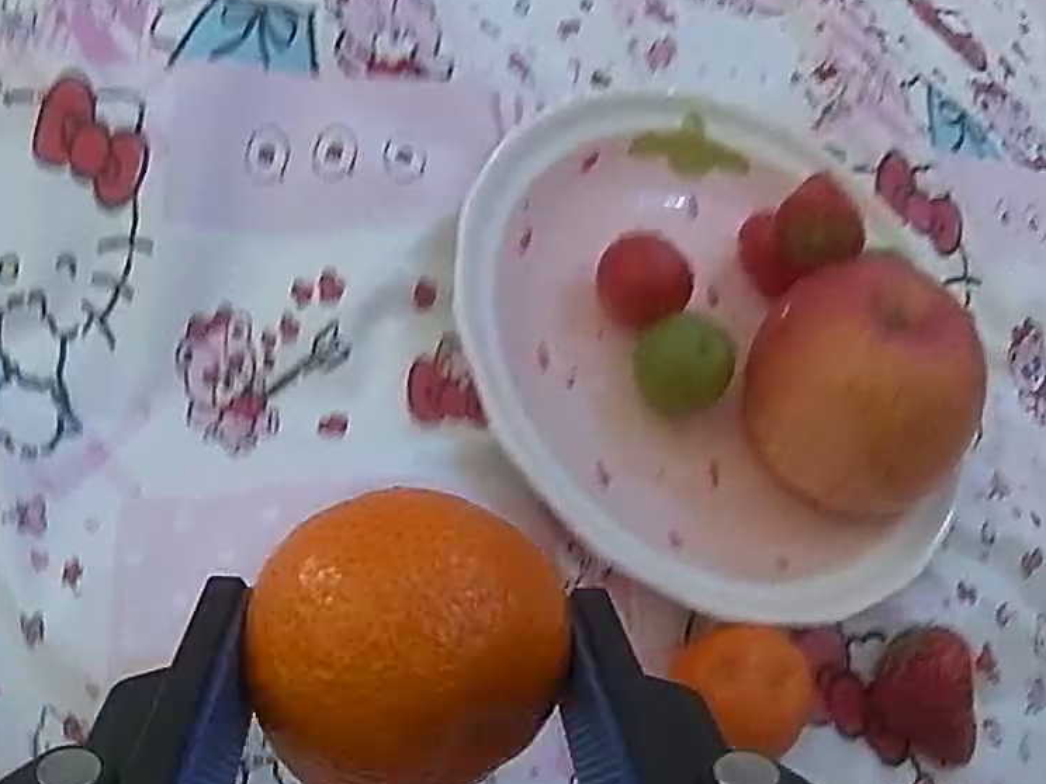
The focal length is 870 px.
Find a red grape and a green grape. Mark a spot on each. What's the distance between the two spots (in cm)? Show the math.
Red grape: at (641, 276), depth: about 27.0 cm
Green grape: at (683, 360), depth: about 25.7 cm
Offset across the image: about 2.9 cm
Depth offset = 27.0 - 25.7 = 1.3 cm
Straight-line distance = sqrt(offset across the image^2 + depth offset^2) = sqrt(2.9^2 + 1.3^2) = 3.2 cm
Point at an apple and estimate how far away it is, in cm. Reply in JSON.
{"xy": [865, 387], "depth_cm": 21.9}
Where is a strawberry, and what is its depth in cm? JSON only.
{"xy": [922, 691], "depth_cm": 21.4}
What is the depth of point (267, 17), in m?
0.28
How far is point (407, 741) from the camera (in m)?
0.10
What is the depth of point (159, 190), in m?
0.26
